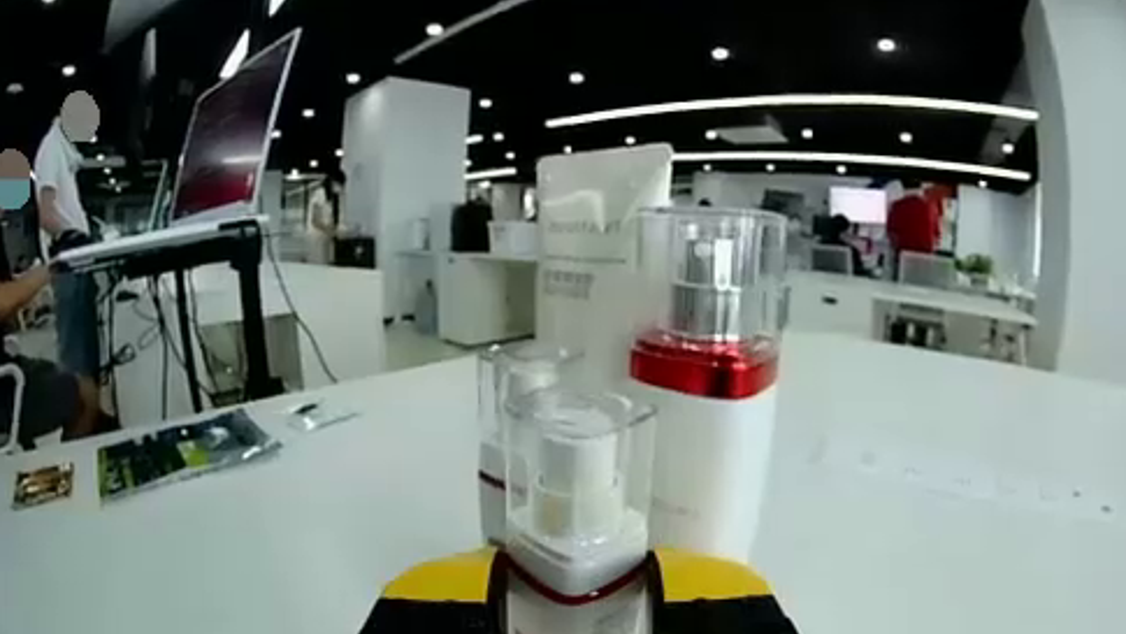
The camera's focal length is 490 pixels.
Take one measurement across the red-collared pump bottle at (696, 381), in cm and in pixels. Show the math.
True span ≈ 4.0 cm
Endpoints: (631, 377), (777, 387)
Span in the image = √((777 - 631)² + (387 - 377)²) = 146 px
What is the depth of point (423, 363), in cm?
329.2
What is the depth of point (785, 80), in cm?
394.9
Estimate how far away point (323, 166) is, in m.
4.78
